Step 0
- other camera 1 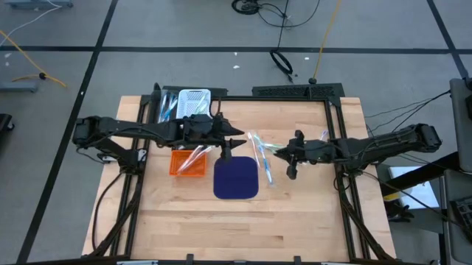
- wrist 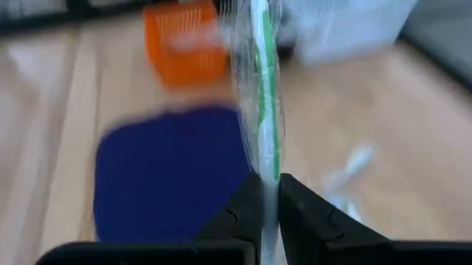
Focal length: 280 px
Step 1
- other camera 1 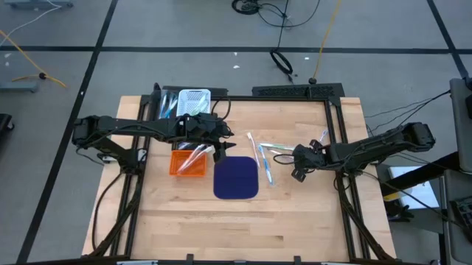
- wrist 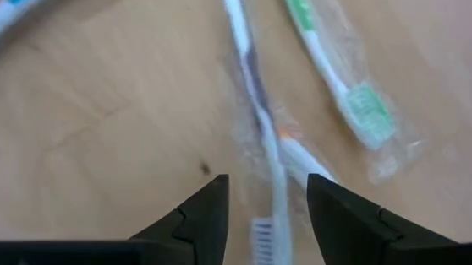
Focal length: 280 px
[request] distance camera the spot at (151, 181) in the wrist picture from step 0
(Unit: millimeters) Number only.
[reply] 303
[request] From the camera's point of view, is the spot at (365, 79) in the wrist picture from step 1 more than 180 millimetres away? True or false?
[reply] false
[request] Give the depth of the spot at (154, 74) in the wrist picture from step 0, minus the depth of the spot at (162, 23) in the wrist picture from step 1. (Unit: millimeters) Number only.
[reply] 303
